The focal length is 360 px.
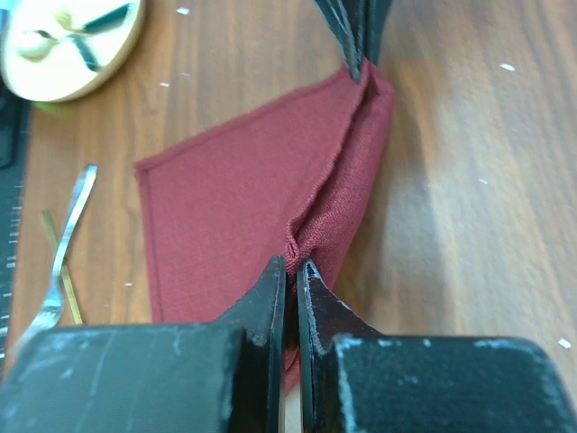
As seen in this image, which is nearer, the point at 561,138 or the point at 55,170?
the point at 561,138

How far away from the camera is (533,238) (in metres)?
0.227

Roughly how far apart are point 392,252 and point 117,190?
0.272m

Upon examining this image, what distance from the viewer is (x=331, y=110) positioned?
0.946 ft

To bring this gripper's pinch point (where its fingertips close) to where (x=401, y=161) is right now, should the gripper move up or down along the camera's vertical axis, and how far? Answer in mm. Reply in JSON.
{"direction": "up", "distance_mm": 64}

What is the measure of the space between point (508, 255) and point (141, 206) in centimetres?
30.8

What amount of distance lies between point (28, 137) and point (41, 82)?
0.219 ft

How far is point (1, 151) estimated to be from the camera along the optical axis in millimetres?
410

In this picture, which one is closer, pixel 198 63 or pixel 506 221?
pixel 506 221

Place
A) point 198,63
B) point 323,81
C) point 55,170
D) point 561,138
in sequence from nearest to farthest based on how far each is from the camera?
point 561,138 < point 323,81 < point 198,63 < point 55,170

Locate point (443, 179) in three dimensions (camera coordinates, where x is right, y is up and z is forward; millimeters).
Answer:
(105, 30, 253)

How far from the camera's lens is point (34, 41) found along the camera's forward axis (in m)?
0.422

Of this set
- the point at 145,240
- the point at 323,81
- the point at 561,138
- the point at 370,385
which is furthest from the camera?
the point at 145,240

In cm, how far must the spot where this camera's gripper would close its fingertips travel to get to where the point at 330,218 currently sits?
4.2

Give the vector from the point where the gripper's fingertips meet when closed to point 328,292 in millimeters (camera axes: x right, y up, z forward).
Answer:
(11, -3, -46)

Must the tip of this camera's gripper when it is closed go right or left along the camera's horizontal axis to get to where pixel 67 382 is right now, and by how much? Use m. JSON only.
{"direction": "left", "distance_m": 0.019}

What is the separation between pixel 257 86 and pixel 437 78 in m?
0.154

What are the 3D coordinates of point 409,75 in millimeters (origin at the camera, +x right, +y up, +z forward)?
(90, 116, 278)

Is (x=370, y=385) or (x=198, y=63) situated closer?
(x=370, y=385)

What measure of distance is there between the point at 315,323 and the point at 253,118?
264 mm

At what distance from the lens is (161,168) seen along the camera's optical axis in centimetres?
33.8

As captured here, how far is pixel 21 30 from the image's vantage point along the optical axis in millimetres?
440

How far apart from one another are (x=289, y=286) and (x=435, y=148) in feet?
0.603

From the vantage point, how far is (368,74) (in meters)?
0.255

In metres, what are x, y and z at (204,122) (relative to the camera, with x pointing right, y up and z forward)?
(-0.087, 0.094, 0.334)

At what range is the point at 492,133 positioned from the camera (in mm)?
249

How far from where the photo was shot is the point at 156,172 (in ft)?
1.112
